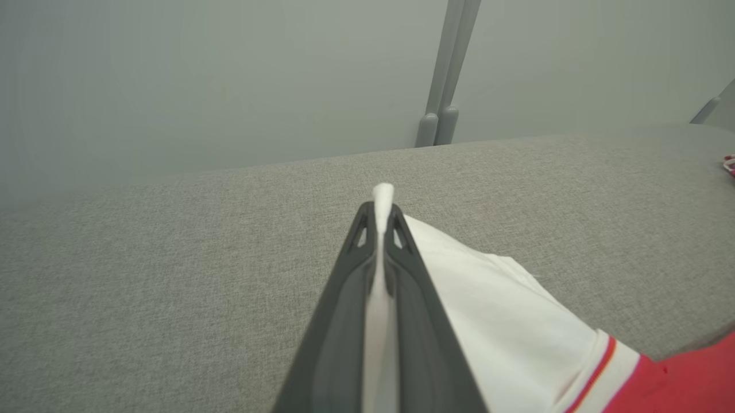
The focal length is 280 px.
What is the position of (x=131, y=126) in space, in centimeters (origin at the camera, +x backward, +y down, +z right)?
(-44.6, -11.7, -38.9)

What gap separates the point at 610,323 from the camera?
16.0 cm

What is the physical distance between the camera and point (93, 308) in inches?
6.13

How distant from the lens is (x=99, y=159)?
0.466m

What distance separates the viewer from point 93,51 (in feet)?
1.193

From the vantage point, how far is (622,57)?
0.600 metres

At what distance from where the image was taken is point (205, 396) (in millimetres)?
130

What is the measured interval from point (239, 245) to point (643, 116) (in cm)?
108.3

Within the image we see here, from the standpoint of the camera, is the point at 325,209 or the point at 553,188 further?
the point at 553,188

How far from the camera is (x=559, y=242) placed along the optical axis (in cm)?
20.2

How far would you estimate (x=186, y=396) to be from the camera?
0.129 meters

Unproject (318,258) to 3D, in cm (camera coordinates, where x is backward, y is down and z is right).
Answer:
(-18.5, 4.0, -3.3)

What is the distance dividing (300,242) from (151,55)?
0.401m

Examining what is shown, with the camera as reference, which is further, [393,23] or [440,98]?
[440,98]

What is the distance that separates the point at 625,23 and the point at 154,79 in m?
0.876

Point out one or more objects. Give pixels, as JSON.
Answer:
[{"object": "white sleeve", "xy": [505, 321]}]

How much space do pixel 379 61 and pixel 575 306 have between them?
44.4cm

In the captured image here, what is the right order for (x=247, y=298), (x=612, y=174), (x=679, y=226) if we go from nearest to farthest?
1. (x=247, y=298)
2. (x=679, y=226)
3. (x=612, y=174)
